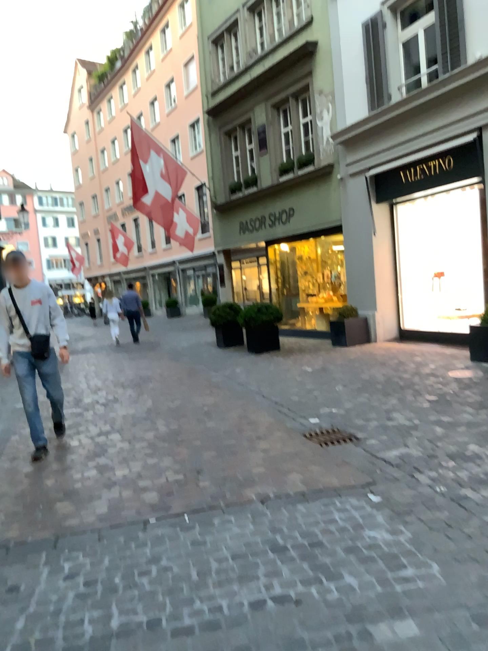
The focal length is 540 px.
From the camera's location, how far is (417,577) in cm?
231

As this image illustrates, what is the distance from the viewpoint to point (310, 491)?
3.34 metres

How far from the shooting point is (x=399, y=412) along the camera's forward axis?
4.89 metres

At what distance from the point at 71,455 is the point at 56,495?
34.6 inches

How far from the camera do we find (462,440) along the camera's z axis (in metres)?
4.05

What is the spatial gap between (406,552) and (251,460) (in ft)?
5.23

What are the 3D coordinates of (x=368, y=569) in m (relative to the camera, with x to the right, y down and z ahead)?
(0.55, 1.10, 2.38)

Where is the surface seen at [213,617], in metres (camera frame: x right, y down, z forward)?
(-0.11, 1.16, 2.11)

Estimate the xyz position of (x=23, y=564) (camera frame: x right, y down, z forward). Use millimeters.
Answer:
(-1091, 1220, 2703)

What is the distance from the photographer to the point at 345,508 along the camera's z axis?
9.97 ft

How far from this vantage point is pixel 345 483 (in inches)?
135

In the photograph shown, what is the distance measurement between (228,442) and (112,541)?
64.9 inches

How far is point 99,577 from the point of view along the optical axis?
2496mm

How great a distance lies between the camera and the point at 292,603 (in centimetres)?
217

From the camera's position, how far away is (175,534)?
2867mm
